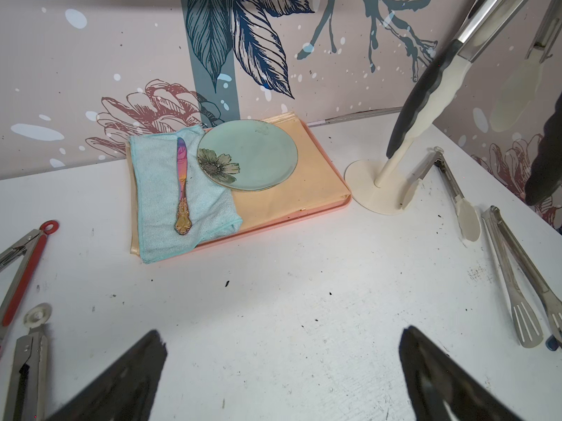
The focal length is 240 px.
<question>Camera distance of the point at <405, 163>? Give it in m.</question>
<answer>Roughly 0.547 m.</answer>
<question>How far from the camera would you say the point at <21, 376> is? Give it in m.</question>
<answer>It's about 0.247 m away.</answer>
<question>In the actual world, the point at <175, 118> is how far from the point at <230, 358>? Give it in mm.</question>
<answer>Roughly 434 mm.</answer>
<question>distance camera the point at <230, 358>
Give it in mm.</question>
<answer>It's roughly 292 mm from the lens.</answer>
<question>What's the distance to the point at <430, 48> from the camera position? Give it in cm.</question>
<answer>It's roughly 64.4 cm from the lens.</answer>
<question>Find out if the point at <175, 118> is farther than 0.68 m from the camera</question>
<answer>No.</answer>
